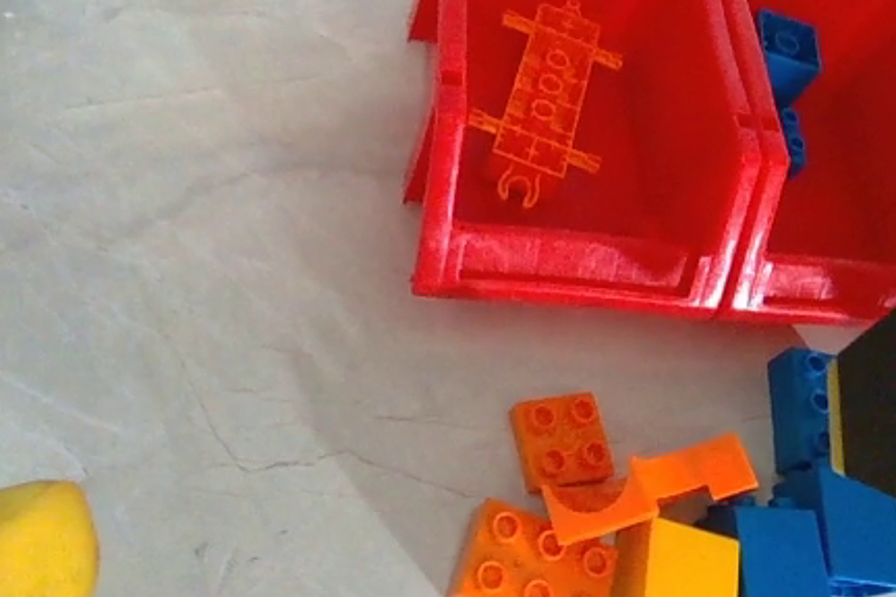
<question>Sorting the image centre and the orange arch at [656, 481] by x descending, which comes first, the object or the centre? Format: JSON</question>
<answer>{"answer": "the object"}</answer>
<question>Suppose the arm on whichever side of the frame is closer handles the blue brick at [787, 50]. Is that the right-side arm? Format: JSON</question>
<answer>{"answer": "yes"}</answer>
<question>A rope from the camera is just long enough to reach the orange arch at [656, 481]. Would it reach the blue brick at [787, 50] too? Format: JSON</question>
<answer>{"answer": "no"}</answer>
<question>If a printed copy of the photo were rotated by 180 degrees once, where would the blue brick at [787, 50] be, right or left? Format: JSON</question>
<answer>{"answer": "left"}</answer>
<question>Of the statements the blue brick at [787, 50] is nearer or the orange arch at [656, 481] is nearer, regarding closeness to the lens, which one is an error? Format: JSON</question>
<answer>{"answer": "the blue brick is nearer"}</answer>
